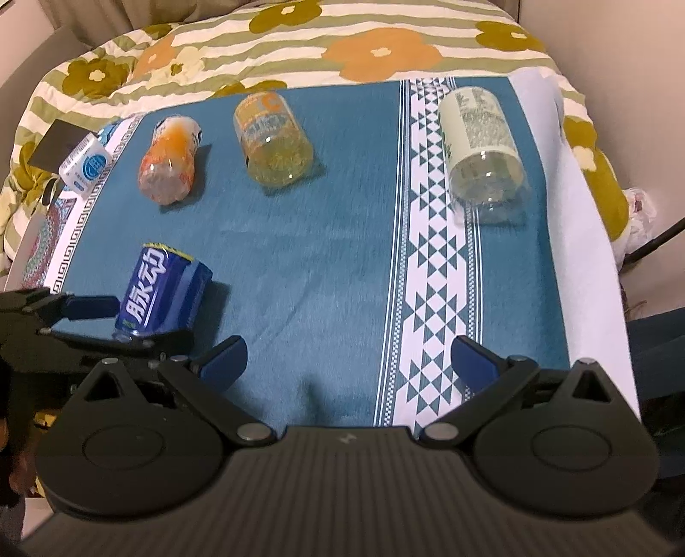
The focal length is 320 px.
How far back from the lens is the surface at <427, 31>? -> About 26.0 in
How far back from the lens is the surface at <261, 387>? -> About 8.4 in
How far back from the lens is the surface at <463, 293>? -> About 8.7 in
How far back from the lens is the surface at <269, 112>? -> About 9.9 in
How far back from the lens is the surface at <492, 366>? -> About 3.7 in
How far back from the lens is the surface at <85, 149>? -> About 12.3 in
